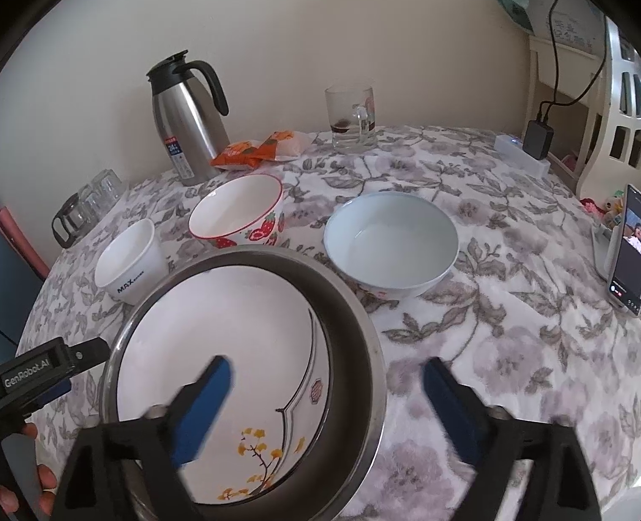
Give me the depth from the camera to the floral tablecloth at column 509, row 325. about 18.3 centimetres
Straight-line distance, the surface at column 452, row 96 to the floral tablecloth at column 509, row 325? about 51.6 centimetres
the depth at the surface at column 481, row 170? about 34.3 centimetres
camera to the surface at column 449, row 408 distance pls about 7.0 centimetres
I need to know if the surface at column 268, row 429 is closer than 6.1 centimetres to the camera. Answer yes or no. no
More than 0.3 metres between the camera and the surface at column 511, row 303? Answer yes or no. no
